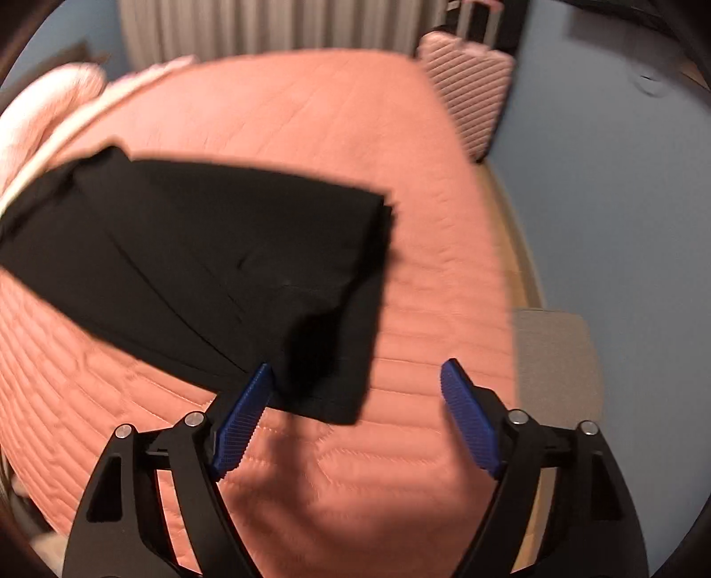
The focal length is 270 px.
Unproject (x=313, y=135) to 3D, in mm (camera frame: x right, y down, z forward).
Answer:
(-55, -200, 316)

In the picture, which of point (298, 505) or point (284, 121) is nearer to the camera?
point (298, 505)

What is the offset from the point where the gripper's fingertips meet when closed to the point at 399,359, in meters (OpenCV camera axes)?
(0.026, 0.007, 0.035)

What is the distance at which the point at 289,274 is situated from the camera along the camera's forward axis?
0.585 feet

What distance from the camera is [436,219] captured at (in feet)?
0.79

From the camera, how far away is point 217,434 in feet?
0.22

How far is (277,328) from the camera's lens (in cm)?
15.7

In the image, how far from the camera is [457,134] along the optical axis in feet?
1.22

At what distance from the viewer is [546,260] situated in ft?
2.47

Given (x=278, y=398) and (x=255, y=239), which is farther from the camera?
(x=255, y=239)

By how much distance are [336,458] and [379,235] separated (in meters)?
0.16

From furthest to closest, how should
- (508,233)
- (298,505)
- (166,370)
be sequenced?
(508,233), (166,370), (298,505)

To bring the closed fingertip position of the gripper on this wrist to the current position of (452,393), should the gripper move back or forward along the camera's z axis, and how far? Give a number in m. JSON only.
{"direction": "back", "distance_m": 0.023}

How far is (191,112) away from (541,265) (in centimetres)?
107.3

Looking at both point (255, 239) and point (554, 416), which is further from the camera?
point (554, 416)

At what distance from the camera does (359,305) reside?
7.02 inches

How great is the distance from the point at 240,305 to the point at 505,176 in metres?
1.27

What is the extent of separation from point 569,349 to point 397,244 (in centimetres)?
49.7

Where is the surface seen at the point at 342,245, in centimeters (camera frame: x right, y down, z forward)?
(-0.9, -3.0, 18.8)

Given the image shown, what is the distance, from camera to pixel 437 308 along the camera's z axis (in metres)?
0.19

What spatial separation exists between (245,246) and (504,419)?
0.19m

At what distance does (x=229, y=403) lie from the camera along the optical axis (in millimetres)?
81

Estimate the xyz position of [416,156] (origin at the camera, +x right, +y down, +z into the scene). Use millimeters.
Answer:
(75, -163, 304)

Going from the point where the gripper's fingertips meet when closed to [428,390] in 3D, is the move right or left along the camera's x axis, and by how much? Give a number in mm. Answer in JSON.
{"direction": "right", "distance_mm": 43}

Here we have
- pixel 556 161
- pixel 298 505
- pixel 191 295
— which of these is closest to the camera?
pixel 298 505

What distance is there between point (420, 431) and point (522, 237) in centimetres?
100.8

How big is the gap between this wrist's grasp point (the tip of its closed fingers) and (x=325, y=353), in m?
0.04
